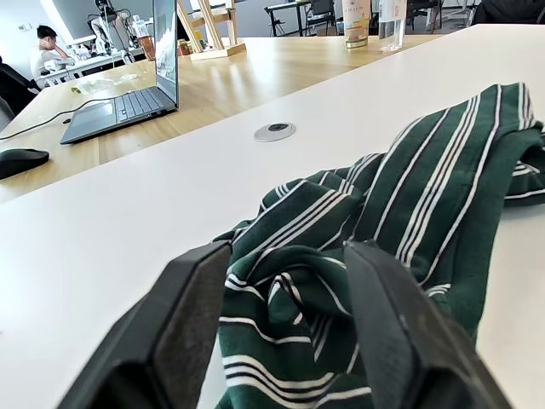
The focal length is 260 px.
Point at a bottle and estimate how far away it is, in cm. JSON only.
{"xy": [388, 36], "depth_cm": 59.5}
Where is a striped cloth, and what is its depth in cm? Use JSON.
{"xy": [428, 198], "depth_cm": 15.1}
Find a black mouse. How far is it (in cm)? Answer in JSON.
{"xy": [15, 161], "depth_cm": 45.2}
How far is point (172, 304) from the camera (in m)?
0.06
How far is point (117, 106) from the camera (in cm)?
62.5
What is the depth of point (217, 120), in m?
0.47
